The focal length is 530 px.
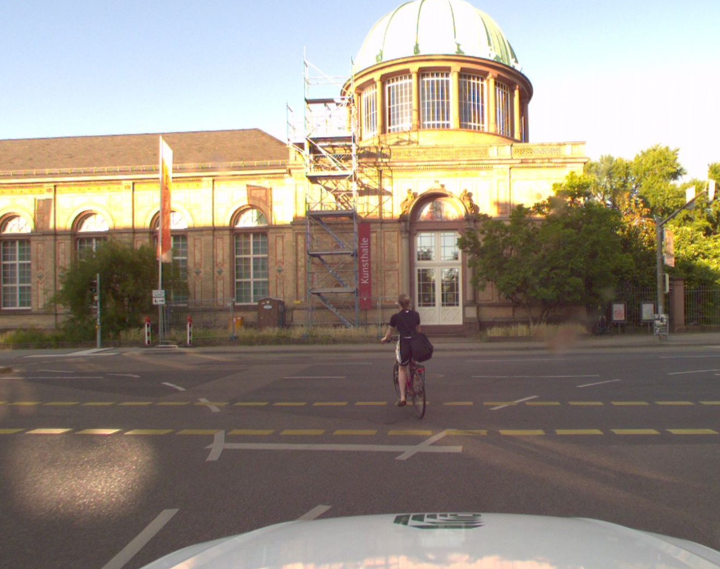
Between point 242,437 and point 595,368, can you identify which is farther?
point 595,368

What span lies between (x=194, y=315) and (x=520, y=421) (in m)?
28.1

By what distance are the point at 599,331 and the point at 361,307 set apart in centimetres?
1258

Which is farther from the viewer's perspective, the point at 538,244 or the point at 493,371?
the point at 538,244

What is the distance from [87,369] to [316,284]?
15012mm

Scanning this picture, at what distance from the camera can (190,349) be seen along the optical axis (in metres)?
25.2

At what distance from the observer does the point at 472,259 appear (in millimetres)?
26109

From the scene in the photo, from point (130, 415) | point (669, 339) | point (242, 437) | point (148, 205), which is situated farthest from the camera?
point (148, 205)

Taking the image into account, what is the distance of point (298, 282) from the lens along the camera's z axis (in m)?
30.7

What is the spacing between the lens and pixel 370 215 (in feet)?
99.1

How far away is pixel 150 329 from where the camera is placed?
87.9 feet

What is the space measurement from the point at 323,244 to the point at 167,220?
796 cm

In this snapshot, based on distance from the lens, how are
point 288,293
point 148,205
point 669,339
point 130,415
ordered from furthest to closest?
point 148,205
point 288,293
point 669,339
point 130,415

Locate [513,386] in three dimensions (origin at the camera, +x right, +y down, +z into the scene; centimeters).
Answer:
(305, 197, 1013)

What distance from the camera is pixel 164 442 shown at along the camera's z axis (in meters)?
6.77

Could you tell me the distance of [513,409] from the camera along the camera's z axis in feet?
25.5

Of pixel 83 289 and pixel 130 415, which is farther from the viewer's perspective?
pixel 83 289

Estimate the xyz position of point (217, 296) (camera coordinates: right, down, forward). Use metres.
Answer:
(-8.06, 0.74, 32.53)

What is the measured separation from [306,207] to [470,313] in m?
10.3

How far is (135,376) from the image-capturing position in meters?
14.1

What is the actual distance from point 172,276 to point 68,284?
4.65 meters

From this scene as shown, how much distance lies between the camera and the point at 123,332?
28122mm

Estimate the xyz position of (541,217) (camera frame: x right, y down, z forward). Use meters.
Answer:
(10.16, -3.71, 28.71)
